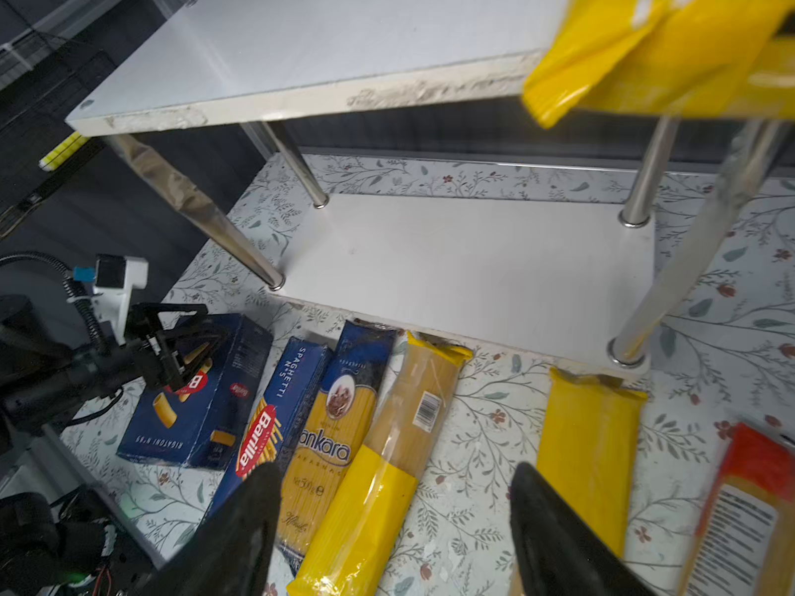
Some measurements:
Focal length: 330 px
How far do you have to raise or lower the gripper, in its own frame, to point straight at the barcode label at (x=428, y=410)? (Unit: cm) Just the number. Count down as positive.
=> 20.2
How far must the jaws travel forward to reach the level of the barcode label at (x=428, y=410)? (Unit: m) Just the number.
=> 0.224
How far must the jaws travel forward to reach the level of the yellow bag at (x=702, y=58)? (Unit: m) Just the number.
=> 0.028
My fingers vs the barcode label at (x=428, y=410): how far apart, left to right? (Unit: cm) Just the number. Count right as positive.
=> 4.0
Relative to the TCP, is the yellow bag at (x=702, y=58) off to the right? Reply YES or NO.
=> YES
